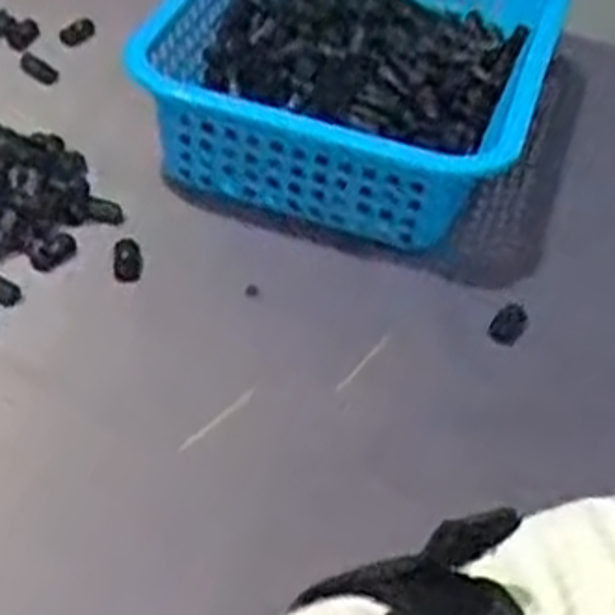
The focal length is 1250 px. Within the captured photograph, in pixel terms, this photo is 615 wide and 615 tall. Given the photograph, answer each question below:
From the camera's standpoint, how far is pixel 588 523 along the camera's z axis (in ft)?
1.02

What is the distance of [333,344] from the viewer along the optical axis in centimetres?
66.9

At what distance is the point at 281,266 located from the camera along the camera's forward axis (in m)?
0.71

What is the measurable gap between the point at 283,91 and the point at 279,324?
0.17 metres

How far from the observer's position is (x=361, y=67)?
78.1 centimetres

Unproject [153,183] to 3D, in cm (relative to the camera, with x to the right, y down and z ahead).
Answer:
(-9.0, -7.2, 73.1)

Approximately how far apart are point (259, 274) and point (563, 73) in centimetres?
36.3

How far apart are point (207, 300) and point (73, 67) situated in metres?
0.22

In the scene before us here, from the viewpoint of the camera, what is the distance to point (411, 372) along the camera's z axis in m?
0.67

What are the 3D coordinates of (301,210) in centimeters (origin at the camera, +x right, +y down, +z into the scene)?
(-0.4, -5.4, 72.1)

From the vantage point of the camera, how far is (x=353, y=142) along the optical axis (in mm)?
679

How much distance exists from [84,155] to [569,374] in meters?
0.31

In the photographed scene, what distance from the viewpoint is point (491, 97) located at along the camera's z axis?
76.4cm

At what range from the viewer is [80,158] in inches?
28.39

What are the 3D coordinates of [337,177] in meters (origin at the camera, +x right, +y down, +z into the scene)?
(0.016, -0.070, 0.697)

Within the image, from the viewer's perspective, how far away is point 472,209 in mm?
685

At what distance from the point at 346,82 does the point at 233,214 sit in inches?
4.62

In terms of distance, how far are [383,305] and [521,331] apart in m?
0.08
